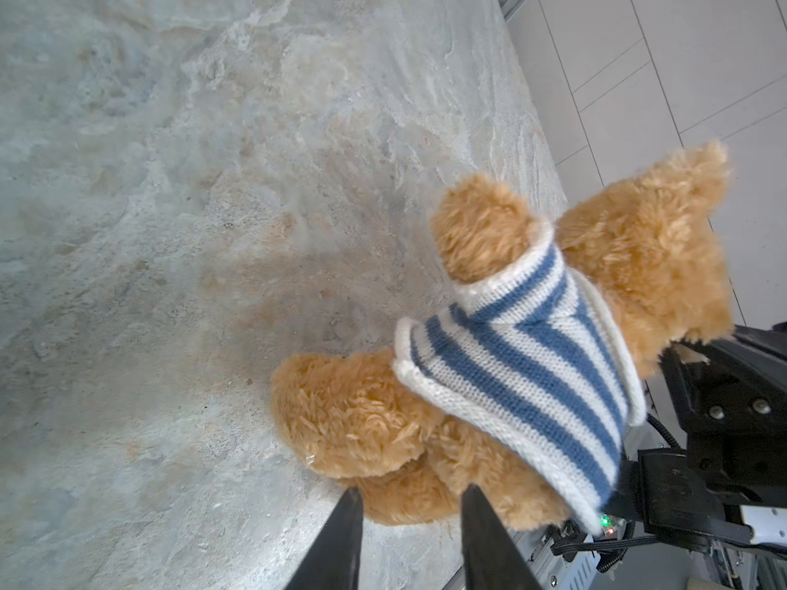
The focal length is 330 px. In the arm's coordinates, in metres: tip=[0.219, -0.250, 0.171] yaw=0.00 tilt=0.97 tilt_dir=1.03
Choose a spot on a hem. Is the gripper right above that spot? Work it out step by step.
Hem: at (415, 377)
Where the gripper would land: (256, 464)
Error right in the image ≈ 0.021 m
Error up in the image ≈ 0.037 m
Image right, in the arm's axes = (cos(yaw), sin(yaw)) = (cos(0.00), sin(0.00)) = (1.000, 0.000)
Image up, in the arm's axes = (-sin(yaw), cos(yaw)) = (0.000, 1.000)
Move = error right * image right + error up * image up = 0.021 * (1.000, 0.000) + 0.037 * (0.000, 1.000) = (0.021, 0.037) m
Goal = tip + move = (0.219, -0.250) + (0.021, 0.037) = (0.240, -0.213) m
Distance to move = sqrt(0.021^2 + 0.037^2) = 0.043 m
Lined up (within 0.02 m)? 0.043 >= 0.02, so no
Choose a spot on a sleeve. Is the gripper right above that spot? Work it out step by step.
Sleeve: at (512, 276)
Where the gripper would land: (256, 464)
Error right in the image ≈ 0.043 m
Error up in the image ≈ 0.073 m
Image right, in the arm's axes = (cos(yaw), sin(yaw)) = (cos(0.00), sin(0.00)) = (1.000, 0.000)
Image up, in the arm's axes = (-sin(yaw), cos(yaw)) = (0.000, 1.000)
Move = error right * image right + error up * image up = 0.043 * (1.000, 0.000) + 0.073 * (0.000, 1.000) = (0.043, 0.073) m
Goal = tip + move = (0.219, -0.250) + (0.043, 0.073) = (0.262, -0.177) m
Distance to move = sqrt(0.043^2 + 0.073^2) = 0.085 m
Lined up (within 0.02 m)? 0.085 >= 0.02, so no
